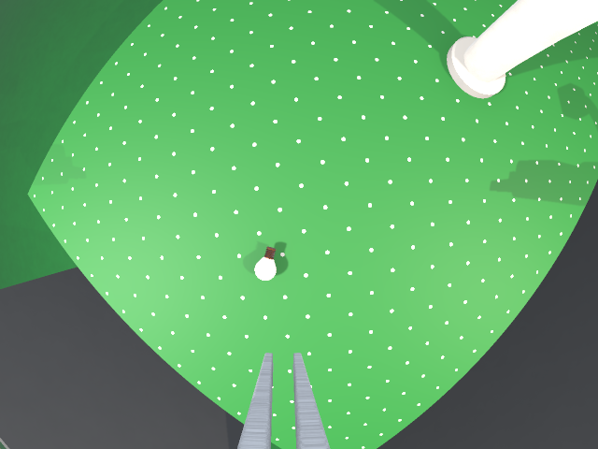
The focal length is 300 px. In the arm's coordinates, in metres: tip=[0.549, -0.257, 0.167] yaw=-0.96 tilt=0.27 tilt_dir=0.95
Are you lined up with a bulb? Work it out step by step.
Bulb: at (266, 266)
Spot straight below the gripper: (302, 254)
Gap right in the picture ≈ -0.040 m
Gap up in the picture ≈ -0.011 m
Picture right, in the arm's axes = (cos(yaw), sin(yaw)) = (cos(-0.96), sin(-0.96)) = (0.574, -0.819)
Picture up, in the arm's axes = (-sin(yaw), cos(yaw)) = (0.819, 0.574)
Move = gap right × picture right + gap up × picture up = -0.040 × (0.574, -0.819) + (-0.011) × (0.819, 0.574) = (-0.032, 0.026) m
Goal = tip + move = (0.549, -0.257) + (-0.032, 0.026) = (0.517, -0.231) m
Distance to move = √((-0.032)² + 0.026²) = 0.041 m
Lined up (within 0.02 m)? 0.041 ≥ 0.02, so no
